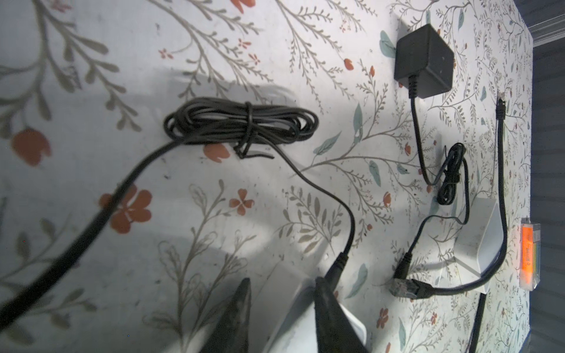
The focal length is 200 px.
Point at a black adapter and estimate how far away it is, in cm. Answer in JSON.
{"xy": [424, 54], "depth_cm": 15.3}
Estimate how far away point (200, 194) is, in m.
0.090
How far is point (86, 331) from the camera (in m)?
0.070
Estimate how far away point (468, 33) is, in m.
0.266
